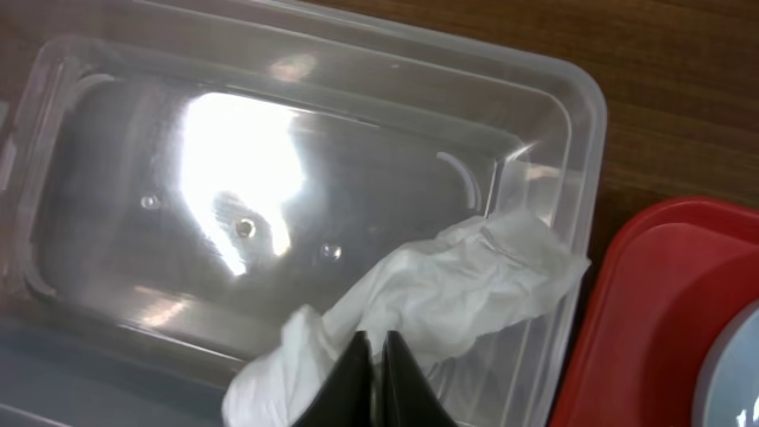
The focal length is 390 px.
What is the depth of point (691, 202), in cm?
20.9
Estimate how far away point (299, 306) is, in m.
0.237
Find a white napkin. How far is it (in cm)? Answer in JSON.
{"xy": [478, 279], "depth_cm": 10.6}
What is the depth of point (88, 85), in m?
0.255
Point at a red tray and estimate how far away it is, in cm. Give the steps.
Location: (678, 278)
Edges: (592, 298), (714, 338)
Size in the image = √((714 - 592)² + (338 - 298)²) = 128 px
Real size ≈ 7.4 cm
Depth = focal length · real size / size in the image = 390 · 7.4 / 128 = 22.5 cm
